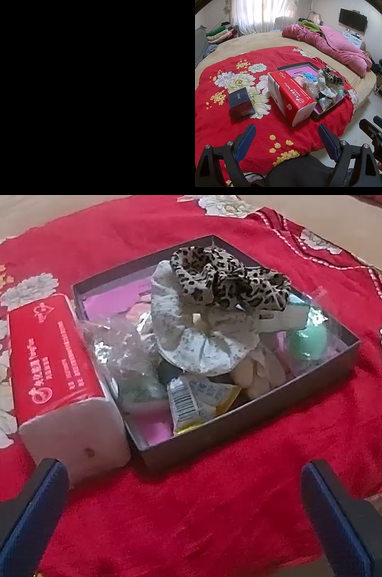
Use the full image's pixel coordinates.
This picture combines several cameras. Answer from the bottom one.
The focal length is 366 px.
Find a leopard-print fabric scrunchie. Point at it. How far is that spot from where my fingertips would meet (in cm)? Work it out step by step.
Where the fingertips would meet: at (191, 466), depth ≈ 12.9 cm
Leopard-print fabric scrunchie: at (231, 284), depth ≈ 27.5 cm
Ahead = object depth - fingertip depth = 27.5 - 12.9 = 14.6 cm
Right of the fingertips ≈ 3.2 cm
Down from the fingertips ≈ -9.9 cm
Total distance = √(ahead² + right² + down²) = √(14.6² + 3.2² + (-9.9)²) = 17.9 cm
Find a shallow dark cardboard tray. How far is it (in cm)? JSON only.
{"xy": [337, 364], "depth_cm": 31.9}
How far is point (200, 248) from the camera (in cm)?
30.2
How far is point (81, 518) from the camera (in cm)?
26.9
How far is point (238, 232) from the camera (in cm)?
56.8
